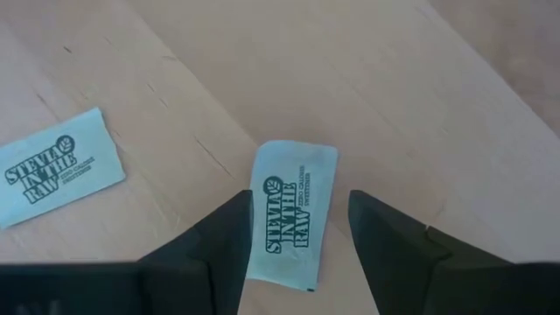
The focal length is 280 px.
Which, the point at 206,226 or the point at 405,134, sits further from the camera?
the point at 405,134

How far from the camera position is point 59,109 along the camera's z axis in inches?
5.07

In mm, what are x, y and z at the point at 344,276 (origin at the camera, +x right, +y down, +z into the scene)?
(28, 51, 121)

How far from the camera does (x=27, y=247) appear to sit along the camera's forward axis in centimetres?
13.0

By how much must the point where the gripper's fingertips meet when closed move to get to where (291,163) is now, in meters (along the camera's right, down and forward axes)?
(-0.005, -0.016, 0.013)

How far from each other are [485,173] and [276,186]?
0.289 ft

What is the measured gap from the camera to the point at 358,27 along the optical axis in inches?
4.74

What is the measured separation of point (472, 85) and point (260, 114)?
9.1 centimetres

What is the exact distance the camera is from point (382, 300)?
0.080 meters

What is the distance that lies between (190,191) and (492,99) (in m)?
0.135

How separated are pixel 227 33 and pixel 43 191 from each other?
4.40 inches

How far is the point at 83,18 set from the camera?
128mm

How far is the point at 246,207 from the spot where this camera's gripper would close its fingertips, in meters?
0.031

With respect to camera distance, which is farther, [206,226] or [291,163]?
[291,163]

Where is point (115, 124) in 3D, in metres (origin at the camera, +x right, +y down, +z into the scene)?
(-0.074, -0.015, 0.127)

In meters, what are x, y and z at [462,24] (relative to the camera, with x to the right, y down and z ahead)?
(0.078, -0.056, 0.118)

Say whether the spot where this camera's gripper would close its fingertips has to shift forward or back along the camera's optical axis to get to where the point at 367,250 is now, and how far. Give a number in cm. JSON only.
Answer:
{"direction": "back", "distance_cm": 2.0}

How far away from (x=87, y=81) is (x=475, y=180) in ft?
0.577

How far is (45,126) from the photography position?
0.424ft

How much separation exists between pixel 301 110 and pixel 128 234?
0.314 feet

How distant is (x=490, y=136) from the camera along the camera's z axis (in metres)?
0.117

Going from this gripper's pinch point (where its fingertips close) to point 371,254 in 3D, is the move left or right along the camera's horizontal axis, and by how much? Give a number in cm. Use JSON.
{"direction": "right", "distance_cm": 1.8}

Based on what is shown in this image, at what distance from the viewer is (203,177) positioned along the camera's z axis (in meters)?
0.125

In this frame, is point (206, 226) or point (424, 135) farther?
point (424, 135)

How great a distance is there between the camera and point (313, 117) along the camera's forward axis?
0.399 feet
